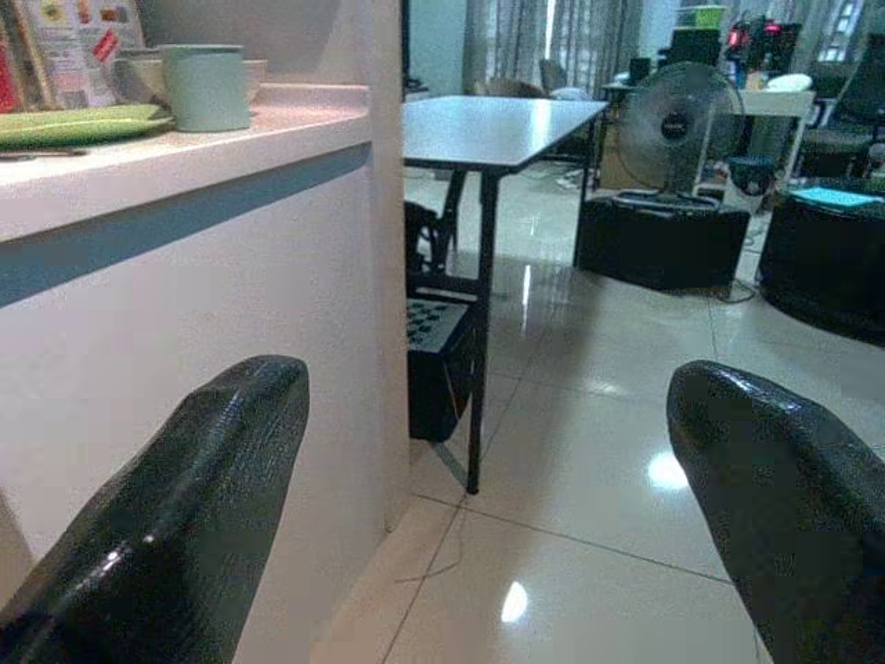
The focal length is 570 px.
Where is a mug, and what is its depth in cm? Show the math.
Position in the image: (205, 87)
Edges: (165, 91), (246, 82)
Apparent span = √((246 − 165)² + (91 − 82)²) = 81 px
Real span ≈ 7.8 cm
Distance from the camera = focal length × real span ÷ apparent span = 570 × 7.8 ÷ 81 = 54.9 cm
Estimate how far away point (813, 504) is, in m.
0.07
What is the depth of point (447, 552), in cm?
103.0
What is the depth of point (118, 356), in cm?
45.4
